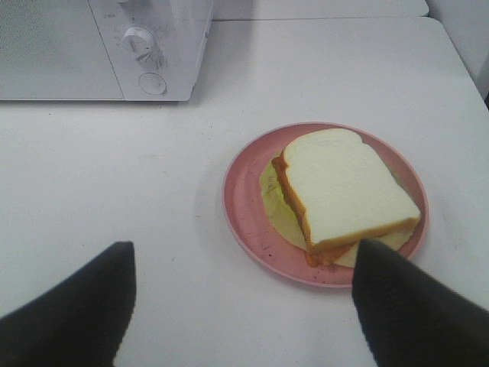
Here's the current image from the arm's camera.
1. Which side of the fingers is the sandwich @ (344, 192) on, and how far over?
Right: 10.1 centimetres.
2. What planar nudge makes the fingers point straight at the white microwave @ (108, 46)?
Left: 15.8 centimetres, up: 4.4 centimetres.
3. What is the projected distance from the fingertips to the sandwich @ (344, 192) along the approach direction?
23.5 centimetres.
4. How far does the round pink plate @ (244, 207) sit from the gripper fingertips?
30.1 centimetres.
